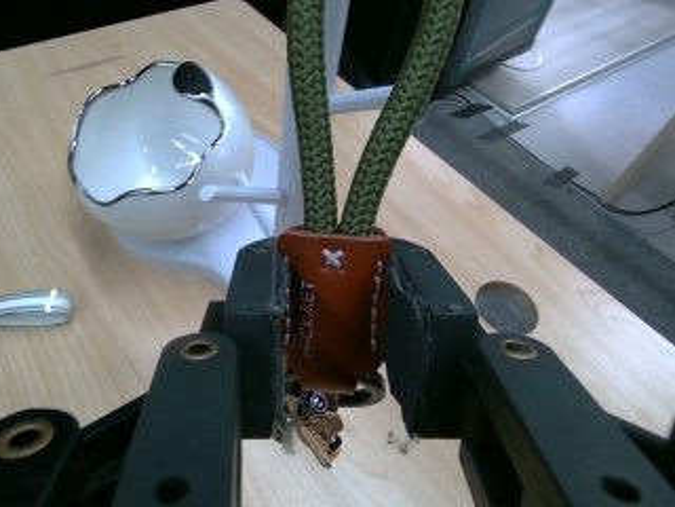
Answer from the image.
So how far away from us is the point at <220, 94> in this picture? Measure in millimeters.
approximately 303 millimeters
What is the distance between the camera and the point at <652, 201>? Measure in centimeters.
approximately 152.3 centimeters
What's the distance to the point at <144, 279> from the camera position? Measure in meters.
approximately 0.337 meters
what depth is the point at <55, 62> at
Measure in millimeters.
approximately 487 millimeters
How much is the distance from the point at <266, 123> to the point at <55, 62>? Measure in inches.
approximately 10.2 inches
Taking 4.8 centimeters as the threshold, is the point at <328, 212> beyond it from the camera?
yes
